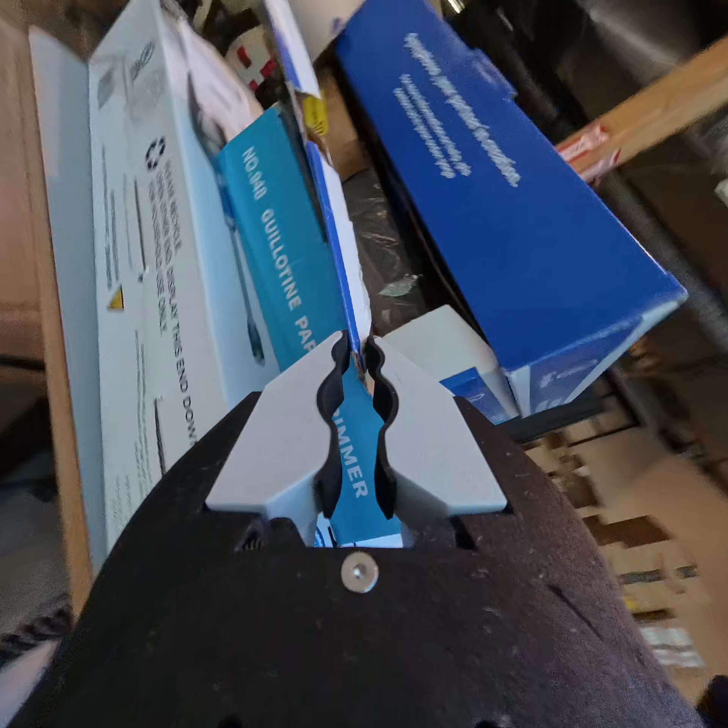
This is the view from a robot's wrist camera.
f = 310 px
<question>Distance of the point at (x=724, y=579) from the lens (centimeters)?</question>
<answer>330.5</answer>
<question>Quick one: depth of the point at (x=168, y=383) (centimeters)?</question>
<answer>20.6</answer>
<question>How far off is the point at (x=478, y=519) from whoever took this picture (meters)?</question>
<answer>0.062</answer>
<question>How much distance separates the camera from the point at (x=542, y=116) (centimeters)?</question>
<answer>285.5</answer>
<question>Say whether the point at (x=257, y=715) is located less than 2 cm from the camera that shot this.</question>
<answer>no</answer>
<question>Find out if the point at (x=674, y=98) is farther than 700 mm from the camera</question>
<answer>yes</answer>
